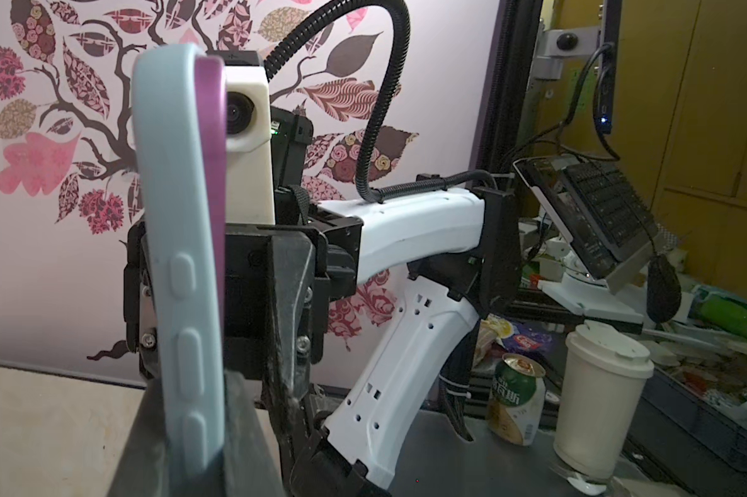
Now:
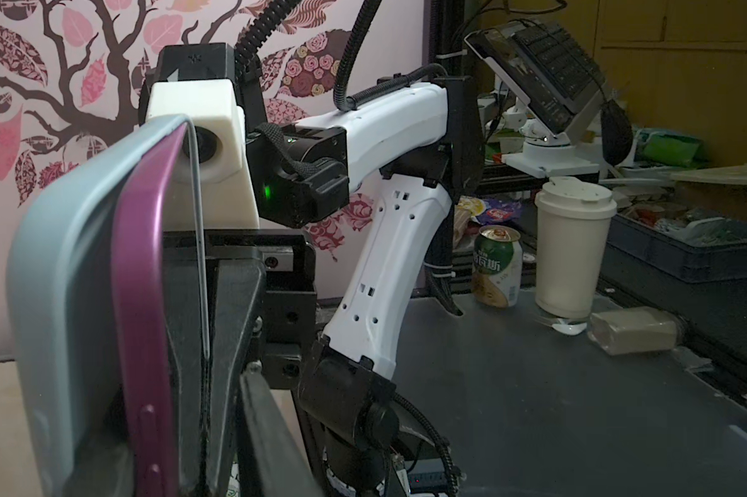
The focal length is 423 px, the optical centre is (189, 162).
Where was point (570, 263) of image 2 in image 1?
[595, 416]
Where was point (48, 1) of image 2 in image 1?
[124, 45]
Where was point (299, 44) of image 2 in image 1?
[348, 132]
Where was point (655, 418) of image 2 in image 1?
out of view
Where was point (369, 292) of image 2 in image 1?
[375, 394]
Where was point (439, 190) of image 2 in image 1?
[463, 304]
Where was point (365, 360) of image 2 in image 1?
[360, 465]
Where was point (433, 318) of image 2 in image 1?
[440, 436]
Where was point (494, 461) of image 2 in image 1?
out of view
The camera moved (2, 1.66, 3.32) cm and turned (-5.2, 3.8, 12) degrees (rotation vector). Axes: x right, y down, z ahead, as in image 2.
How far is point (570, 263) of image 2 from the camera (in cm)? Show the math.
Same point in image 1: (595, 416)
Lens distortion: small, but non-square pixels can throw off triangulation
Depth by eye ≈ 62.5 cm
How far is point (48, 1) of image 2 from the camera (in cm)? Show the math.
Same point in image 1: (124, 45)
Lens distortion: small, but non-square pixels can throw off triangulation
Depth by eye ≈ 66.6 cm
